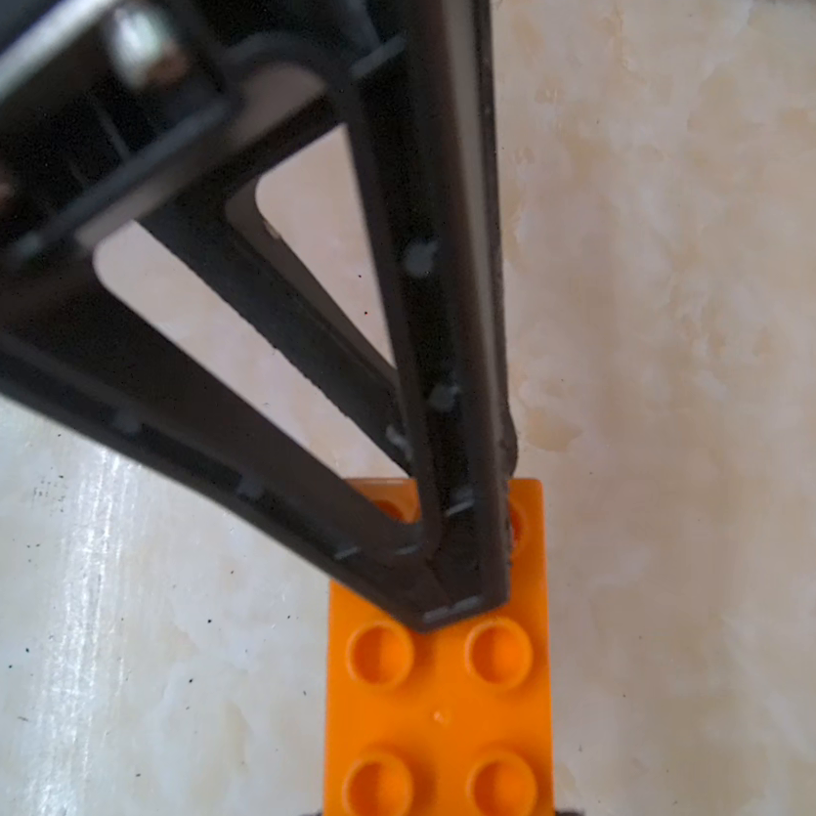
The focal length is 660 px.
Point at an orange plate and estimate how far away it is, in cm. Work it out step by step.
Position in the image: (436, 802)
Edges: (327, 736), (551, 734)
Size in pixels = √((551 - 327)² + (736 - 734)²) = 224 px
Physical size ≈ 3.0 cm
Distance from the camera = focal length × physical size / size in pixels = 660 × 3.0 / 224 = 8.8 cm
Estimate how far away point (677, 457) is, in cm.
24.4
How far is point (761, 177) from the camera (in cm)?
26.8
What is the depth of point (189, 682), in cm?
22.1
